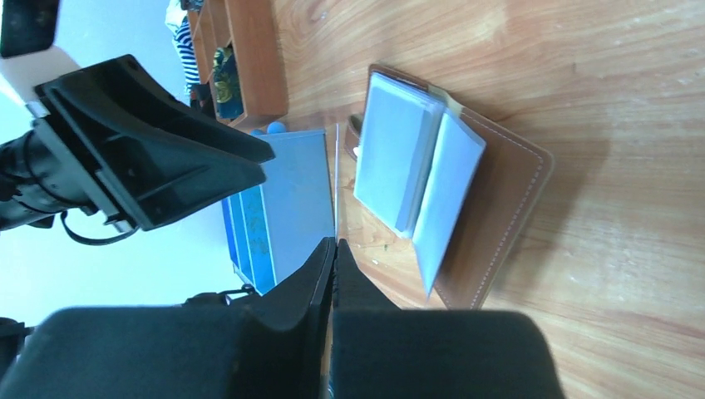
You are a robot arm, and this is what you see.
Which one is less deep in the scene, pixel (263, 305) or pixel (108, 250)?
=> pixel (263, 305)
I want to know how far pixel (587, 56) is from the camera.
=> ~139 millimeters
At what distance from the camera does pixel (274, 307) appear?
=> ~76 millimeters
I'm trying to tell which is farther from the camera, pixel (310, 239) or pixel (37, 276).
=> pixel (37, 276)
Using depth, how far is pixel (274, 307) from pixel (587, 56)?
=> ~149 millimeters
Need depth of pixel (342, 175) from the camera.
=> ~331 millimeters
